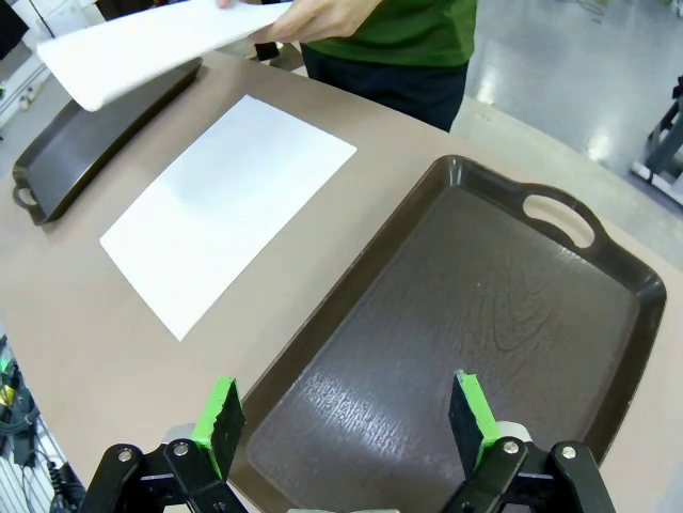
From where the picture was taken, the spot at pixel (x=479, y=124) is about 162.2 cm away.
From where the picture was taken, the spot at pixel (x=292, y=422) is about 31.9 cm away.
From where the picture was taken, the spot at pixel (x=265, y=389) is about 31.9 cm away.
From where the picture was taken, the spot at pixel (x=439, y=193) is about 39.5 cm away.
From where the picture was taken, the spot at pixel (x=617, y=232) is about 34.2 cm away.
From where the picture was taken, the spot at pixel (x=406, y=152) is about 43.4 cm away.
